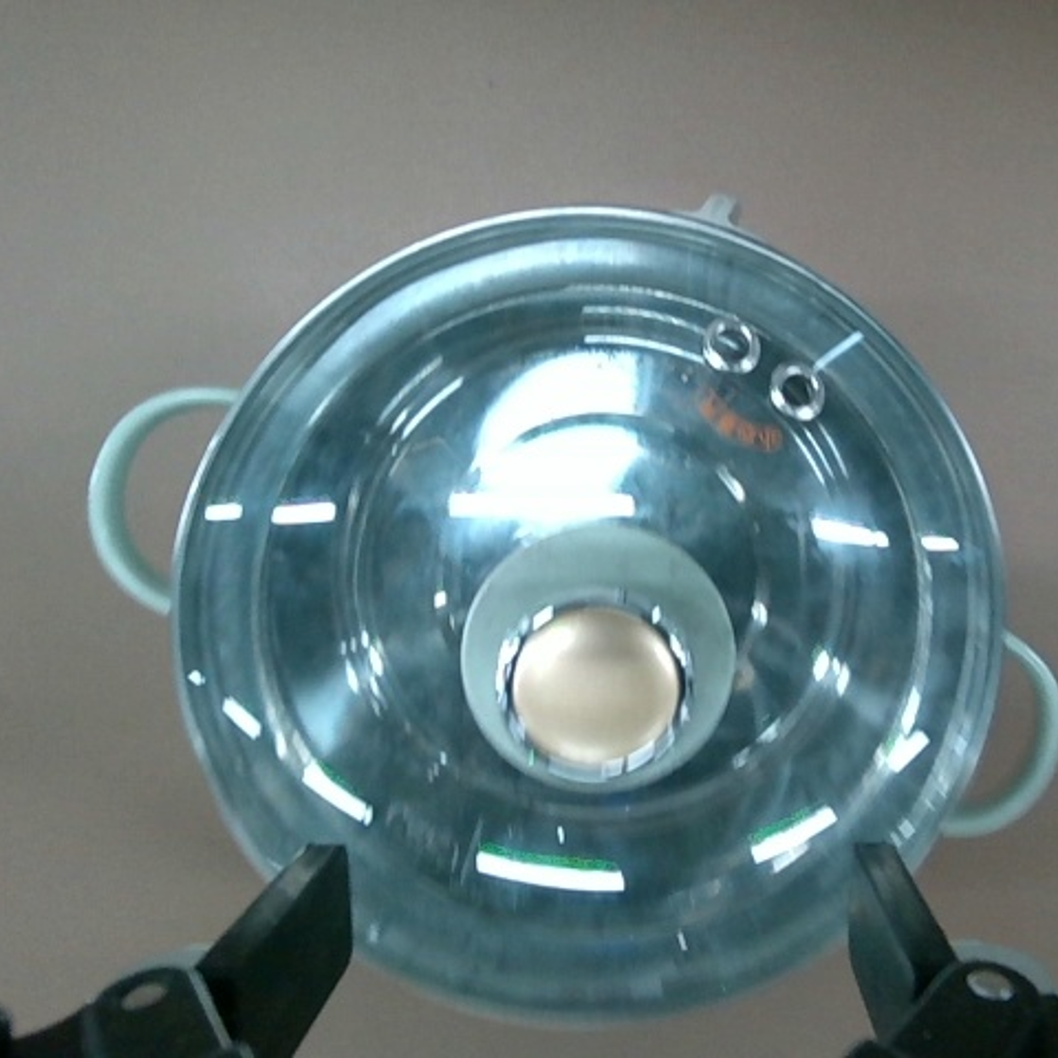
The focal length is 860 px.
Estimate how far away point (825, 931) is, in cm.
28.1
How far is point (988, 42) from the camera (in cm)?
37.1
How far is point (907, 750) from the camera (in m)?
0.277
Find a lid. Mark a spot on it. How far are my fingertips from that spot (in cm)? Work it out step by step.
Where the fingertips would meet: pixel (601, 861), depth ≈ 16.4 cm
Lid: pixel (384, 554), depth ≈ 30.0 cm
Ahead = object depth − fingertip depth = 30.0 − 16.4 = 13.6 cm
Right of the fingertips ≈ -8.5 cm
Down from the fingertips ≈ -5.7 cm
Straight-line distance = √(ahead² + right² + down²) = √(13.6² + (-8.5)² + (-5.7)²) = 17.0 cm
